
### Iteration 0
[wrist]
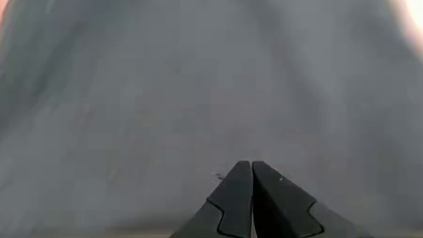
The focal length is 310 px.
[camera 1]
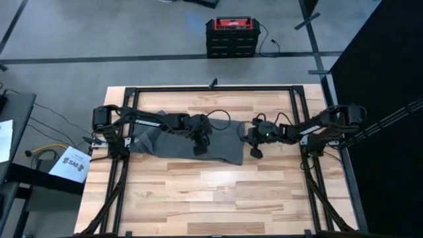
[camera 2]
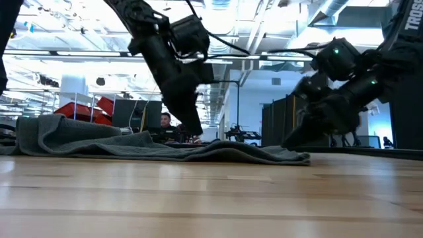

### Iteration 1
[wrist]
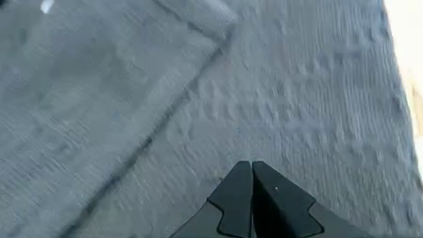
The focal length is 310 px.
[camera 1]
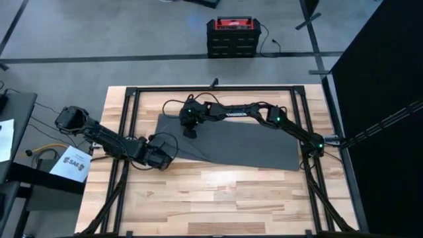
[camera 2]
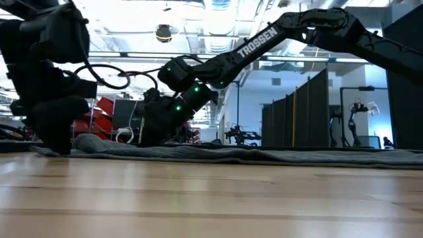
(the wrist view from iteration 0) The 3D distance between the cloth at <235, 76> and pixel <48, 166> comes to 11 cm.
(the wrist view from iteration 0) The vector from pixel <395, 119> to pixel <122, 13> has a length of 17 cm.
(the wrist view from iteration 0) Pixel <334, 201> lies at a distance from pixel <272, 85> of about 7 cm.
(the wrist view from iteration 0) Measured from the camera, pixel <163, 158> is 15 cm away.
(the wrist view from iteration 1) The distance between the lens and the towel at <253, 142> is 12 cm.
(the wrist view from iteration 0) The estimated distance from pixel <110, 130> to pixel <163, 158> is 3 cm.
